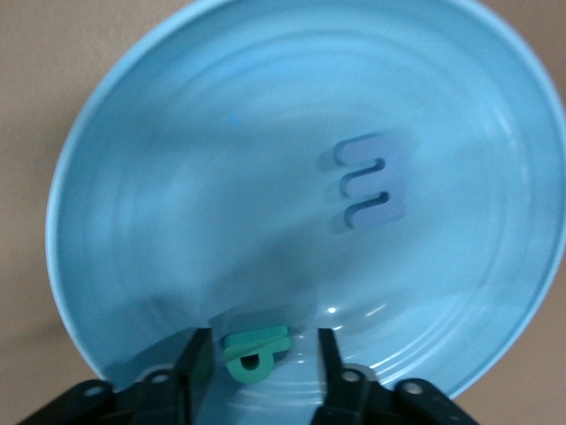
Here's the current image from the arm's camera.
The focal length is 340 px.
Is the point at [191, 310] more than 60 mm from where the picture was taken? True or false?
True.

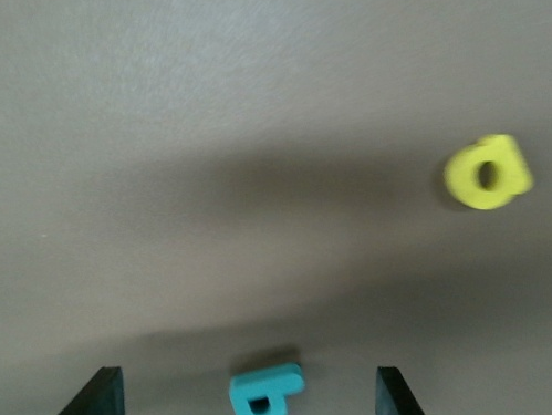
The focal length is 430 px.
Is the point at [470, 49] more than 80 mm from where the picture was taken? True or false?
True.

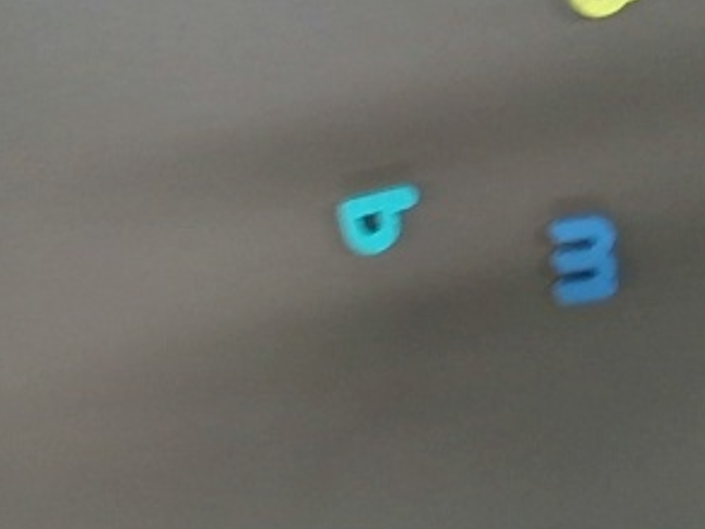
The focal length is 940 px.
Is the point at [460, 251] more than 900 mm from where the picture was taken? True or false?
False.

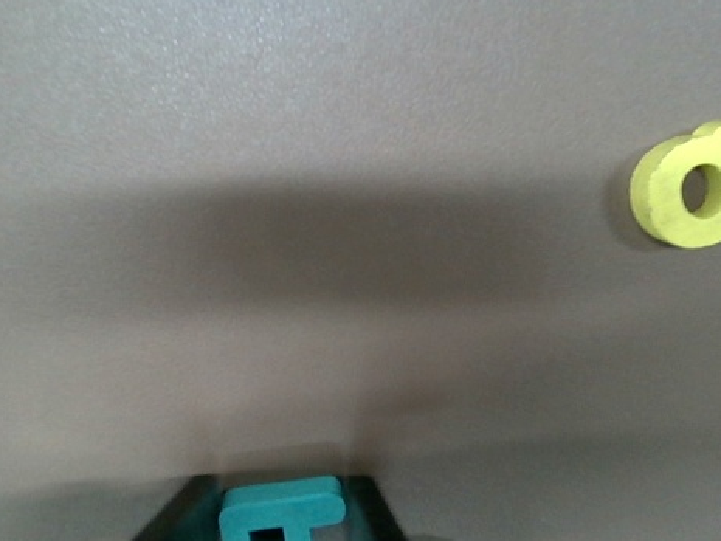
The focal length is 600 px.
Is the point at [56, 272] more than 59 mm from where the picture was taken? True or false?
True.

